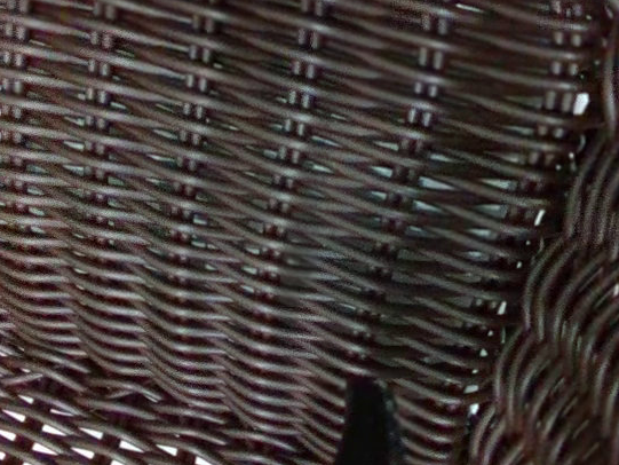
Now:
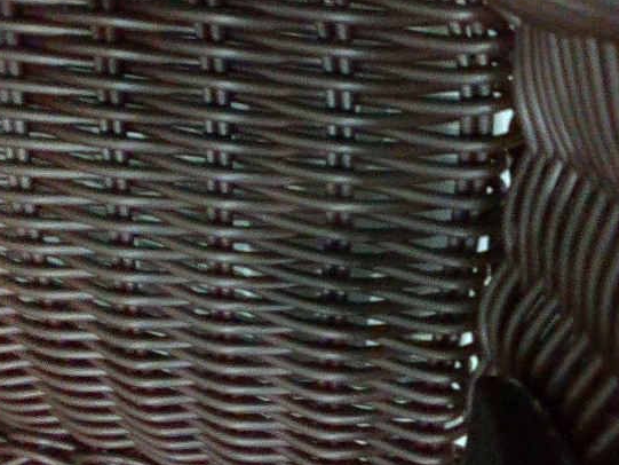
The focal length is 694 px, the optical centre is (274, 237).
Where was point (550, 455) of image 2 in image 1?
on the gripper
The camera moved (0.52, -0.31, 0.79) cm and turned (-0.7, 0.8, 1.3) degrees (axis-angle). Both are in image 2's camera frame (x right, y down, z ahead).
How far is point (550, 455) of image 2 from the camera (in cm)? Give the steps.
In image 1: it moves with the camera, so can't triangulate
Depth by eye: about 9.6 cm
